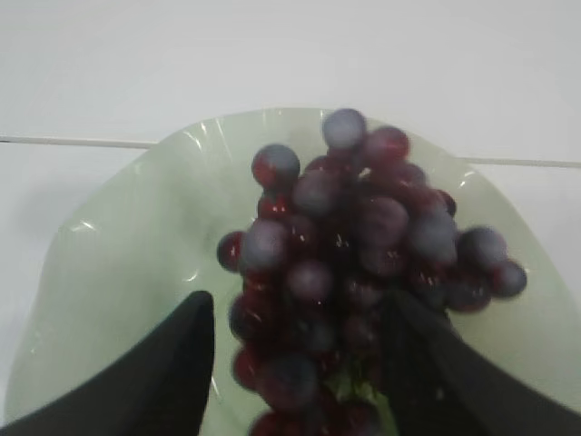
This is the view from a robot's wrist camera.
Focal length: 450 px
depth of the plate at [118, 254] (centimeters) = 19.7
the surface at [141, 114] depth estimate (centimeters) = 29.3
3D distance between the surface at [212, 420] and the plate at [118, 254] (centimeters) = 8.3
depth at the surface at [212, 420] (centimeters) = 19.6
the surface at [490, 91] distance to camera (centimeters) = 32.0
the surface at [43, 177] z distance from camera (centimeters) = 26.3
the surface at [362, 104] z distance from camera (centimeters) = 30.8
camera range to the surface at [50, 164] (centimeters) = 26.8
